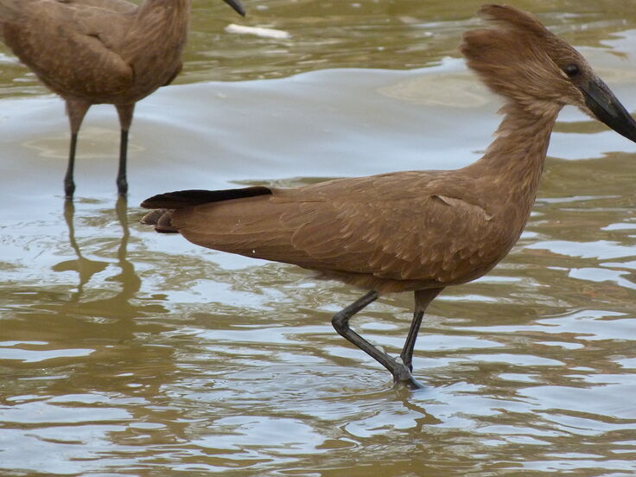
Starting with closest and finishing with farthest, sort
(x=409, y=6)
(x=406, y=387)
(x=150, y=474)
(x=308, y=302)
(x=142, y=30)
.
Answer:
(x=150, y=474), (x=406, y=387), (x=308, y=302), (x=142, y=30), (x=409, y=6)

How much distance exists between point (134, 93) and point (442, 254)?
591 cm

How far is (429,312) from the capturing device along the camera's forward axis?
13832 mm

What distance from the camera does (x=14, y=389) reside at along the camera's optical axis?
1108 cm

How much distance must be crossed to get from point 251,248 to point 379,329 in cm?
193

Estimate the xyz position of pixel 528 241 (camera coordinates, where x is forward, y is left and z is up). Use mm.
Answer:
(15821, -1306, -19)

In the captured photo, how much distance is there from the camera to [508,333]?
514 inches

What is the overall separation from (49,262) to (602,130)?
6.53m

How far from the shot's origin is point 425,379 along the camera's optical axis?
11966 millimetres

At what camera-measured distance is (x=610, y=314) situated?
13511mm

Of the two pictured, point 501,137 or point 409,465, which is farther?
point 501,137

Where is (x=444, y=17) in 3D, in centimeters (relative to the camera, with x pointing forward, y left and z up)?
(2561, -127, 222)

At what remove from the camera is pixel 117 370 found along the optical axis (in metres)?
11.8

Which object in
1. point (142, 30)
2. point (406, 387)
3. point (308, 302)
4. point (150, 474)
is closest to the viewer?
point (150, 474)

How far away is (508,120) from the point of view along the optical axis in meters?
12.1

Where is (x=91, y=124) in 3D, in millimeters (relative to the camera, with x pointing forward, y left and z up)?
(19478, 1734, 868)

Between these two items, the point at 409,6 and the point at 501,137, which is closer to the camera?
the point at 501,137

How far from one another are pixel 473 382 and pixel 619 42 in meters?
12.1

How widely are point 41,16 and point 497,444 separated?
23.0 feet

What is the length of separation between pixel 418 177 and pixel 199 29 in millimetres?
13192

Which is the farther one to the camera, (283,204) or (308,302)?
(308,302)

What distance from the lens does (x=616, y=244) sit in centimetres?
1568

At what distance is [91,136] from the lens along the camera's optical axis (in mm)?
19182
